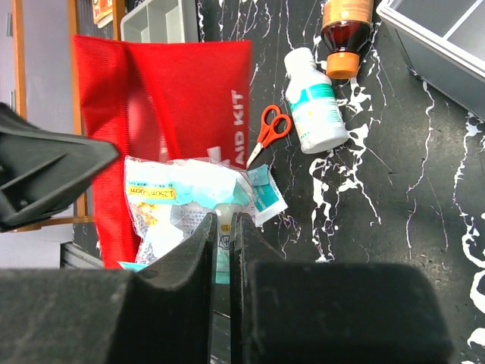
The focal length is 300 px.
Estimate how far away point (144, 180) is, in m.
0.142
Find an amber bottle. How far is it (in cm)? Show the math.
Location: (345, 31)
Edge pixels: (323, 39), (367, 39)
Size in pixels = 367 - 323 = 44 px
Actual size ~ 3.9 cm
Depth = focal length * actual size / size in pixels = 300 * 3.9 / 44 = 26.6 cm
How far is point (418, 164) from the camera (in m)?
0.260
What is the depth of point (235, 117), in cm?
22.6
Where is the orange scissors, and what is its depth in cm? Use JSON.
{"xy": [267, 131], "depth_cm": 35.0}
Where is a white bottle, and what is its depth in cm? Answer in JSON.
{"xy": [314, 110], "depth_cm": 27.1}
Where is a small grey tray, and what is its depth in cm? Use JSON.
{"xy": [160, 18], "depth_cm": 45.7}
